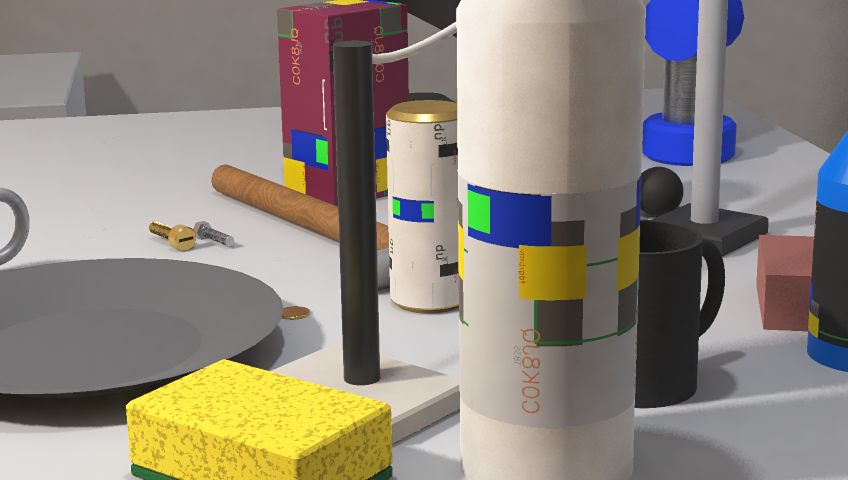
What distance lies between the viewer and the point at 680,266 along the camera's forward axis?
0.809 meters

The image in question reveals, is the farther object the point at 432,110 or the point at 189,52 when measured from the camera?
the point at 189,52

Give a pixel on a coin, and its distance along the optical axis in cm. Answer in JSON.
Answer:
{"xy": [295, 313], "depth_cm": 98.1}

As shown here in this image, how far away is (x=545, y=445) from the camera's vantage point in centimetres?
71.1

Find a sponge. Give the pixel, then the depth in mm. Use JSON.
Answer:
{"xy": [257, 429], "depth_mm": 711}

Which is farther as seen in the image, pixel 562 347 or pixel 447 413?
pixel 447 413

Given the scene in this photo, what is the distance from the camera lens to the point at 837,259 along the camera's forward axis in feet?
2.827

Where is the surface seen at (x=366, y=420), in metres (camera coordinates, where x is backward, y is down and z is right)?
(-0.723, 0.088, -0.028)

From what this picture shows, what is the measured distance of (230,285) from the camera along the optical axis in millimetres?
987

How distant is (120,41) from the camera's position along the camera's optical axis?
145.96 inches

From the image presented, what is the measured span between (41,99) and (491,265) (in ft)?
7.841

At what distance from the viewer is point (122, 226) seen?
119.1 cm

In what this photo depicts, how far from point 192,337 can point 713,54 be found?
0.433m

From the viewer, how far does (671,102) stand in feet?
4.460

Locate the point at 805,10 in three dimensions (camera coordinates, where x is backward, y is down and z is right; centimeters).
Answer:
(-330.1, -50.9, 84.6)

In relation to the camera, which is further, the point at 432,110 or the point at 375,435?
the point at 432,110

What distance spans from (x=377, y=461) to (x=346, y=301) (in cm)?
11.2

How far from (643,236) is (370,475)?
236mm

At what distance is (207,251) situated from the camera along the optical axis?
112.3 centimetres
